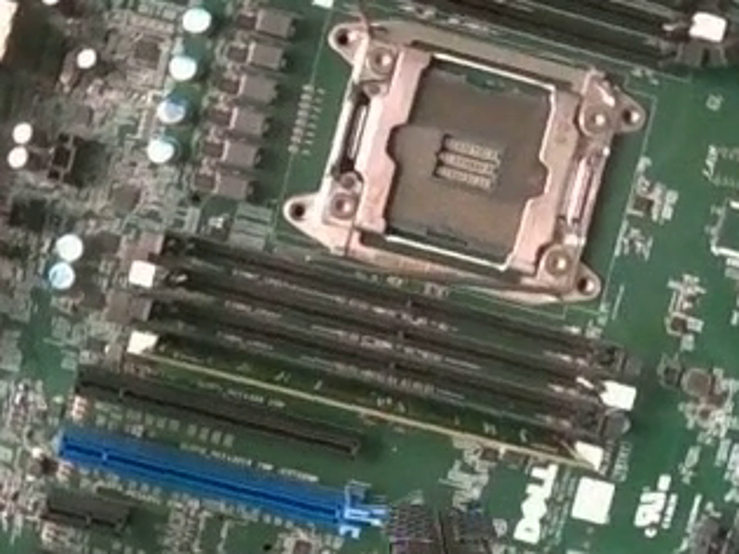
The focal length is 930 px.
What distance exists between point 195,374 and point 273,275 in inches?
1.59

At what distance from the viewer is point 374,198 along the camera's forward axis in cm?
28.9

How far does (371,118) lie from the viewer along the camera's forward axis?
11.37 inches

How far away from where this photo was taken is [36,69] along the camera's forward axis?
0.29 meters

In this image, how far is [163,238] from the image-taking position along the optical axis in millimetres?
275

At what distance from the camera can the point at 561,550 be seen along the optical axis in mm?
306

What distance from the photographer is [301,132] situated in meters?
0.29

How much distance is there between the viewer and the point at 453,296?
298mm

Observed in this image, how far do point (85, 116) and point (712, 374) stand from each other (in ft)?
0.71

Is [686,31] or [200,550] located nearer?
[686,31]

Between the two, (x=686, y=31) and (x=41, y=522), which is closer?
(x=686, y=31)

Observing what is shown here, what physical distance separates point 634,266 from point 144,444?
0.17m

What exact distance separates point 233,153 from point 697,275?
0.508 feet

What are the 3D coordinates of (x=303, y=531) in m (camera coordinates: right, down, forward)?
(-0.021, 0.082, 0.304)

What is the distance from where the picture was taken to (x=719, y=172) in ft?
0.97

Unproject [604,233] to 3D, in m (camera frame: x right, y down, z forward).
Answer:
(0.076, -0.014, 0.298)
